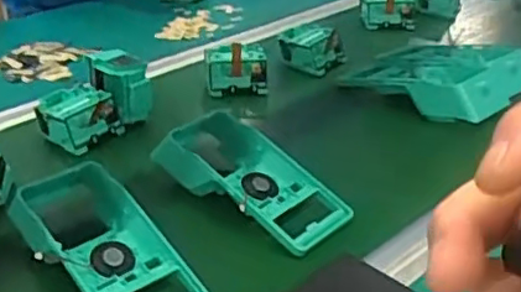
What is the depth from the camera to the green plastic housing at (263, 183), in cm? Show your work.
Opposite edges: (178, 127), (326, 238)
Real size parallel to the image plane ~ 17.2 cm
Size in pixels = sqrt((326 - 178)**2 + (238 - 127)**2) = 185 px
Focal length ~ 710 px
Depth = focal length * real size / size in pixels = 710 * 17.2 / 185 = 66.0 cm
